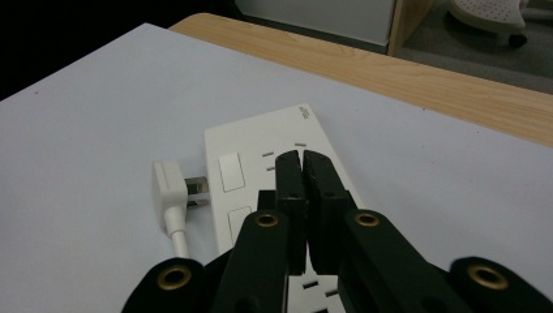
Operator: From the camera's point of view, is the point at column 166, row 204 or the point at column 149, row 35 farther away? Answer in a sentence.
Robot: The point at column 149, row 35 is more distant.
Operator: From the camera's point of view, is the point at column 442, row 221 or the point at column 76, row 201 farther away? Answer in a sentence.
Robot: The point at column 76, row 201 is more distant.
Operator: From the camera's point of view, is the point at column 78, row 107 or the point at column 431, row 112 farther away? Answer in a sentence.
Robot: The point at column 78, row 107 is more distant.
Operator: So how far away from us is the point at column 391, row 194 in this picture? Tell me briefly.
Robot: Maybe 19.0cm.
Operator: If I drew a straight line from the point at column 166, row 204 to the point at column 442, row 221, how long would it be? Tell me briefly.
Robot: Roughly 17.0cm.
